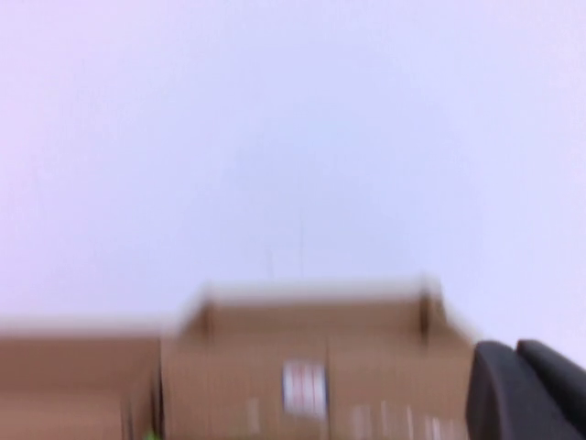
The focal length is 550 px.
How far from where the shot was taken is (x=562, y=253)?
63.0cm

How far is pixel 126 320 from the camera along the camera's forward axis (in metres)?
0.687

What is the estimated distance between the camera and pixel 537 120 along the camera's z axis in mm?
606

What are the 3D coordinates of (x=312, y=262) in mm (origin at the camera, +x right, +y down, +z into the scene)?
(26, 35, 658)

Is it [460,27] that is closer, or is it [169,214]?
[460,27]

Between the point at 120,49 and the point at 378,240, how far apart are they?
1.193ft

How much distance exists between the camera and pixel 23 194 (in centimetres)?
66.8

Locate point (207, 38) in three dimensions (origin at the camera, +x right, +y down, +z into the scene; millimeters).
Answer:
(-92, -216, 619)

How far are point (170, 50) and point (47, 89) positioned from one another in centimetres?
15.1

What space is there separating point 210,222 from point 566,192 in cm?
40.3

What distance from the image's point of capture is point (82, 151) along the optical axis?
2.147 ft

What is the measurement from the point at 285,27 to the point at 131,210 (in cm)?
27.5

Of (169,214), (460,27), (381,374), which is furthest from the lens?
(169,214)

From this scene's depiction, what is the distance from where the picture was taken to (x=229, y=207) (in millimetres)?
654

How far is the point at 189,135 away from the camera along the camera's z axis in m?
0.641

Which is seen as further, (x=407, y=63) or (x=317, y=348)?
(x=407, y=63)

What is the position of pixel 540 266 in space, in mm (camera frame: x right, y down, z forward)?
(283, 38, 634)

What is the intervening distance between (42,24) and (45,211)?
0.213 meters

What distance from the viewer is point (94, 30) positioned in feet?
2.055

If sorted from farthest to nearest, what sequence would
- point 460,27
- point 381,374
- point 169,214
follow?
point 169,214 → point 460,27 → point 381,374

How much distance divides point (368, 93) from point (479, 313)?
0.283m

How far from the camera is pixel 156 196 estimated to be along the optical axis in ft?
2.163

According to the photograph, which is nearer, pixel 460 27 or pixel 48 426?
pixel 48 426
